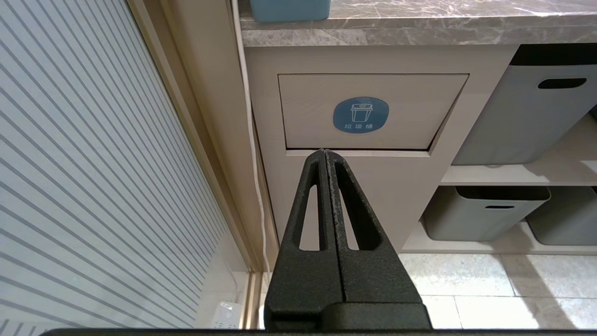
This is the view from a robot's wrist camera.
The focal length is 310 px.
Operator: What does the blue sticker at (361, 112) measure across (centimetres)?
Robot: 10.1 centimetres
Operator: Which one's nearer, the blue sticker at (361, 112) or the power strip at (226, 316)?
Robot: the blue sticker
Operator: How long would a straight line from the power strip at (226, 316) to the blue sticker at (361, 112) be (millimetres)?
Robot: 548 millimetres
